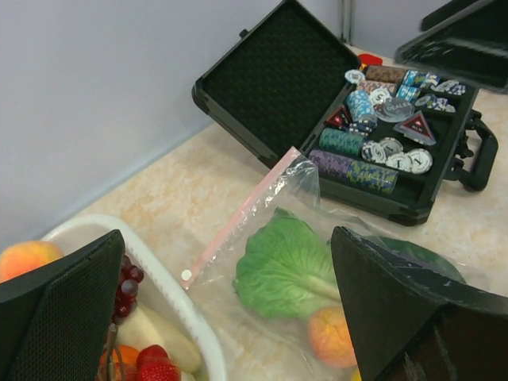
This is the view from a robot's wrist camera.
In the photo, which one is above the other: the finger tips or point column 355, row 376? The finger tips
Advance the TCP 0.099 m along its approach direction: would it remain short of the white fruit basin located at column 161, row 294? No
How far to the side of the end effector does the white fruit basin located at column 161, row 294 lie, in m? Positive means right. -0.074
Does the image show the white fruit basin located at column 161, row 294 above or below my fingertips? Below
